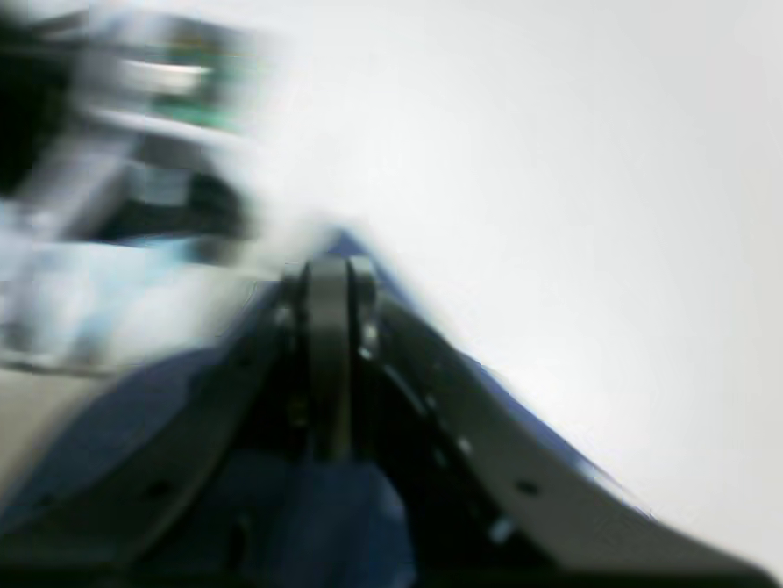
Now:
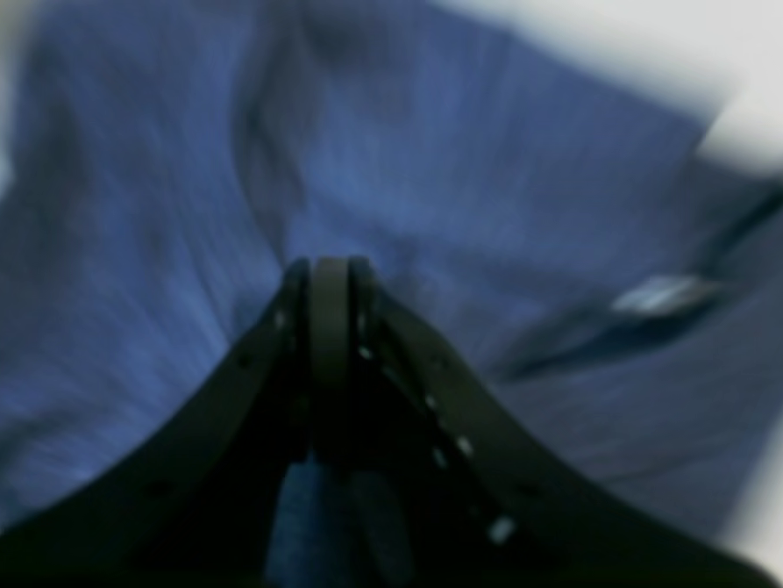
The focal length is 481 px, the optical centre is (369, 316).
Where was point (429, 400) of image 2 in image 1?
on the gripper
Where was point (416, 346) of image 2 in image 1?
on the gripper
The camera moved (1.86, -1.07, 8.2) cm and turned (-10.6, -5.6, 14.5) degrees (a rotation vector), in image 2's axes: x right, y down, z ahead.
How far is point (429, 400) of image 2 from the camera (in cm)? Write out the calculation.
Match in image 1: it moves with the camera, so can't triangulate
Estimated depth ≈ 7.1 cm
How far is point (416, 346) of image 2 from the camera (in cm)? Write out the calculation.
Match in image 1: it moves with the camera, so can't triangulate
Estimated depth ≈ 8.4 cm
